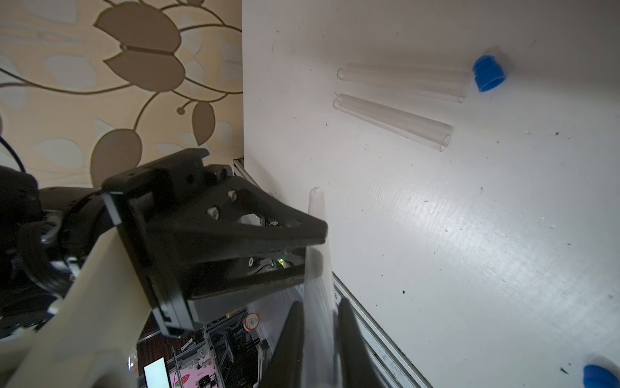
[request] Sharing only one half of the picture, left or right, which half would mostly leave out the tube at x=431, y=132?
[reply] left
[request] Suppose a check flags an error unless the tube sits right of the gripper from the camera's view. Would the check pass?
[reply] yes
